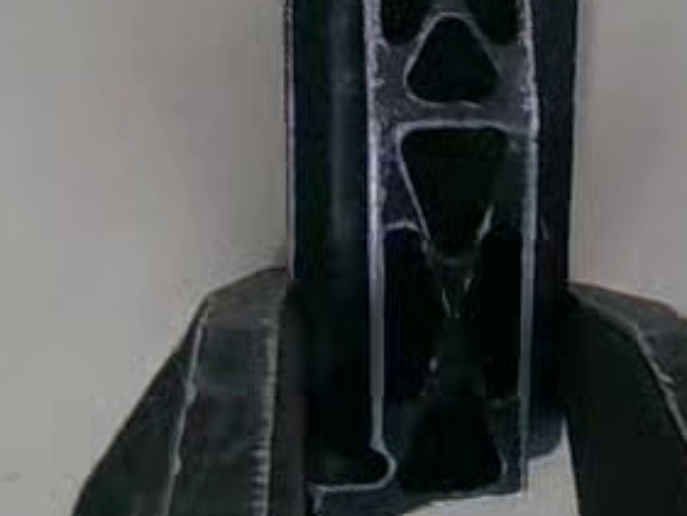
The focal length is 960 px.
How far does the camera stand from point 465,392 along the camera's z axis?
0.292 feet

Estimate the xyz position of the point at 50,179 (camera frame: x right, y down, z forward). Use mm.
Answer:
(-30, -8, 97)

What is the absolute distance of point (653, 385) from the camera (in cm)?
7.5

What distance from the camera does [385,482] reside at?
0.09m

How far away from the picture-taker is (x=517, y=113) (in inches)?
3.31

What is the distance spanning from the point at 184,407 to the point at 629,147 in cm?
4.9

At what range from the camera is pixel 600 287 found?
3.70 inches

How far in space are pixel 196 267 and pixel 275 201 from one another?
11 mm

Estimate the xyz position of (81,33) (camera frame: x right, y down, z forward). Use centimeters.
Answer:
(-2.5, -2.2, 9.3)

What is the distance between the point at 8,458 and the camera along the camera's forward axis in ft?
0.35

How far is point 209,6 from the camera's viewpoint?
90 millimetres

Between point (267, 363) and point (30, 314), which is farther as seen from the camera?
point (30, 314)

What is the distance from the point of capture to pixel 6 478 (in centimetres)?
10.6

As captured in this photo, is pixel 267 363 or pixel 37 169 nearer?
pixel 267 363

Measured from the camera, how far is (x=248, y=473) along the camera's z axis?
0.213ft

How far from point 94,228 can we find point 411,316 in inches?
1.35

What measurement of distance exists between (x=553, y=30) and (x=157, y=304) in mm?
48

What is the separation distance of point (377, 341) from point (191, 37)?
0.111 ft

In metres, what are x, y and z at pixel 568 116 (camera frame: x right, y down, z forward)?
(0.021, -0.013, 0.088)

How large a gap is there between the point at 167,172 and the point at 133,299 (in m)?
0.01

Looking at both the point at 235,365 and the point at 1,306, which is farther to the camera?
the point at 1,306
